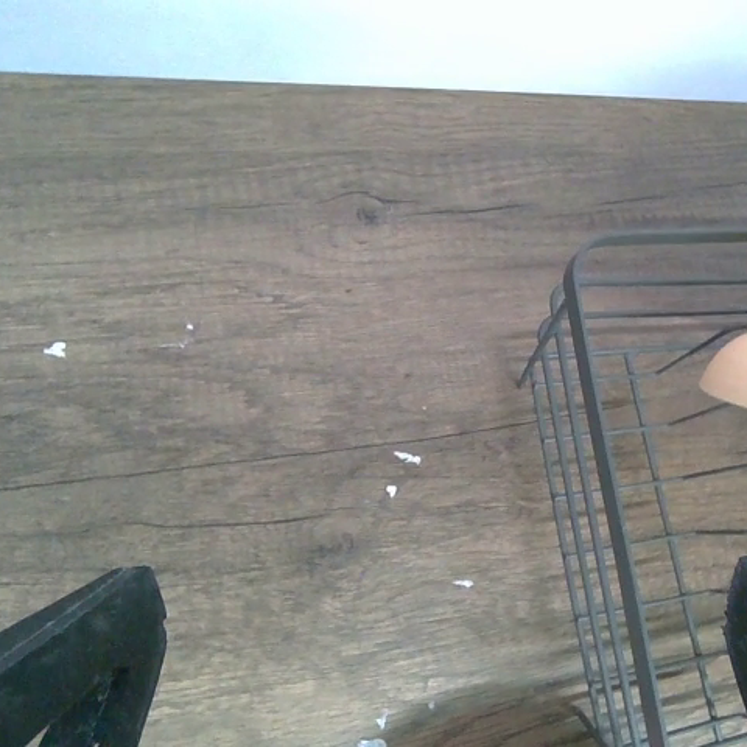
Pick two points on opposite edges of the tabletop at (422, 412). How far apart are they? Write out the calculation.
Physical size ≈ 35.6 cm
Opposite edges: (412, 703), (435, 95)
Apparent size = sqrt((435 - 412)^2 + (703 - 95)^2) = 608 px
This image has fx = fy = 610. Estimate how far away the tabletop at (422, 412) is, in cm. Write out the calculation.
Depth = focal length * physical size / apparent size = 610 * 35.6 / 608 = 35.7 cm
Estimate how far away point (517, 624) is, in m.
0.315
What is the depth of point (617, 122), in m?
0.424
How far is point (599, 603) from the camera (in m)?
0.327
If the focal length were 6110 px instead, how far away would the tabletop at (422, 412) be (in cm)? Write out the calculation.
Depth = focal length * physical size / apparent size = 6110 * 35.6 / 608 = 357.8 cm
